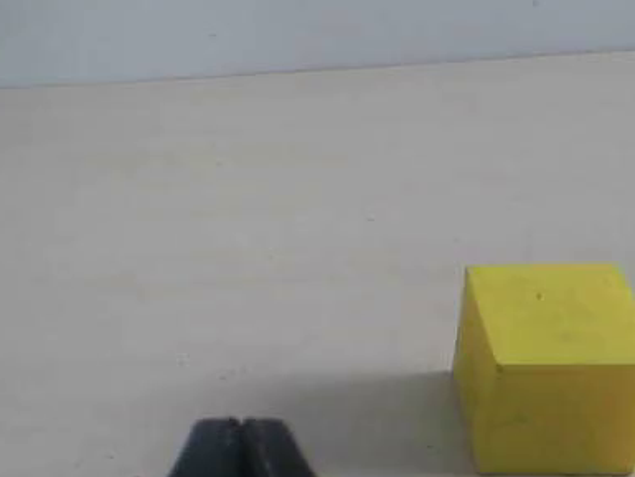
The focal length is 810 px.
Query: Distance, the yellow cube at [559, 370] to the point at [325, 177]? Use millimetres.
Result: 260 mm
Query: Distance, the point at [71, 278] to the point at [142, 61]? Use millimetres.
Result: 276 mm
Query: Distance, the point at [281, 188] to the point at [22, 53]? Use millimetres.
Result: 278 mm
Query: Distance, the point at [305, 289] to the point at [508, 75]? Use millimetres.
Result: 309 mm
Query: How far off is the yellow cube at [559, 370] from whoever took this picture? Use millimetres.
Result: 294 mm
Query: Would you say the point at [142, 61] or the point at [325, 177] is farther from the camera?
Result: the point at [142, 61]
